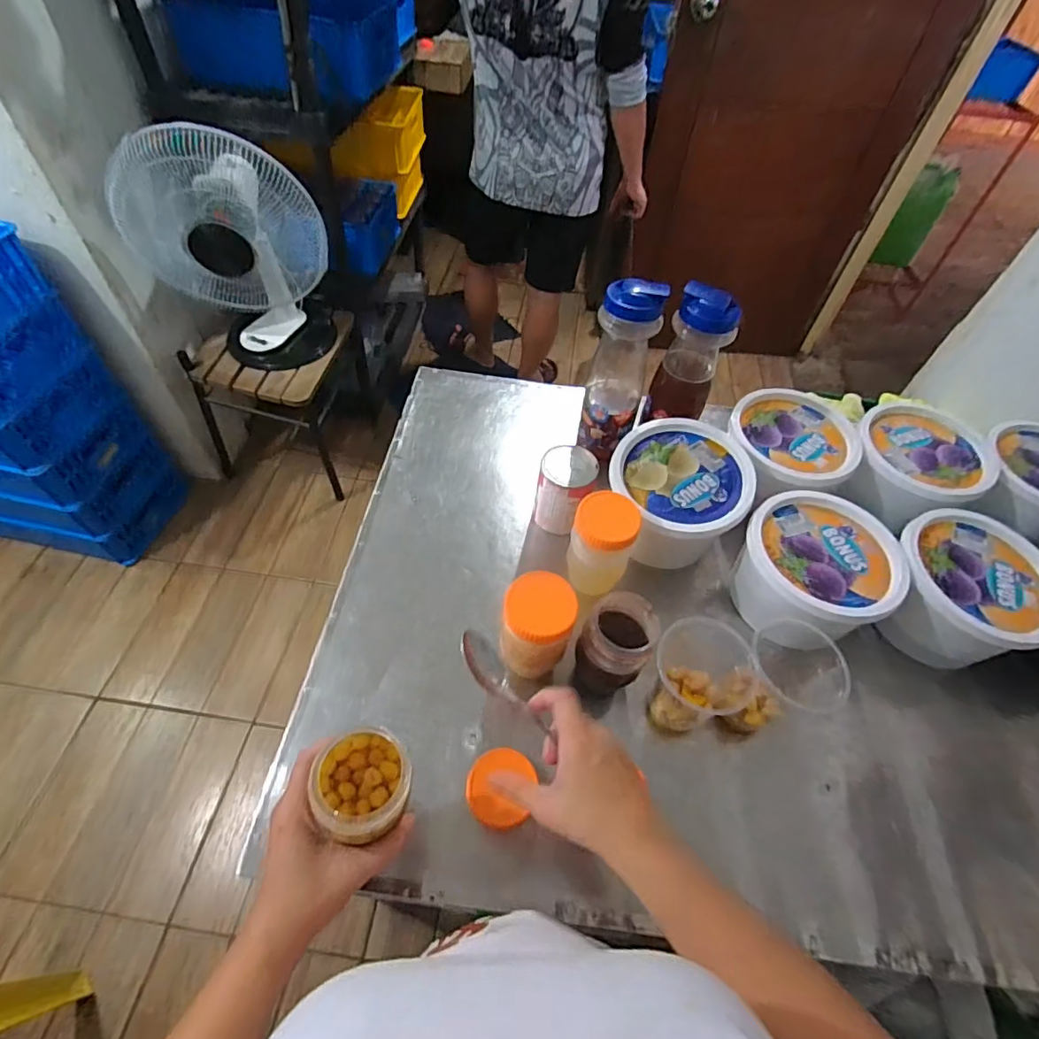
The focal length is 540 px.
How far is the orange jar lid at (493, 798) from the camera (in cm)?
53.6
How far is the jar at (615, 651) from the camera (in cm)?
57.8
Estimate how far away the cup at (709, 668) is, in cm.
55.1
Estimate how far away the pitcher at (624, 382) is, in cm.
73.6
